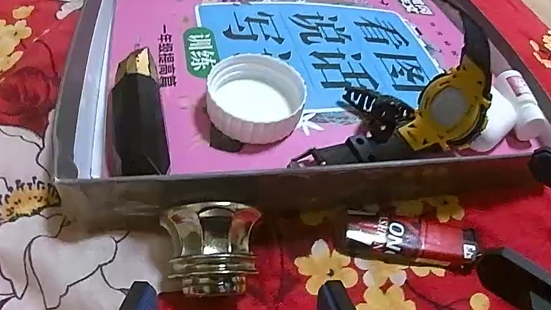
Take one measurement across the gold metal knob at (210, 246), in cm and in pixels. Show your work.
True span ≈ 3.5 cm
Edges: (209, 203), (212, 296)
Span in pixels = √((212 − 209)² + (296 − 203)²) = 93 px
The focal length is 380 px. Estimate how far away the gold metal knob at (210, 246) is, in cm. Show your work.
Distance from the camera = focal length × true span ÷ span in pixels = 380 × 3.5 ÷ 93 = 14.3 cm
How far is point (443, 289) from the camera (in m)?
0.165
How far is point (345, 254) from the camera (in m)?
0.173
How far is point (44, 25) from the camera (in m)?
0.233
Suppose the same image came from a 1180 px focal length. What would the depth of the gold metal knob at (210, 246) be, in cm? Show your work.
Distance from the camera = focal length × true span ÷ span in pixels = 1180 × 3.5 ÷ 93 = 44.4 cm
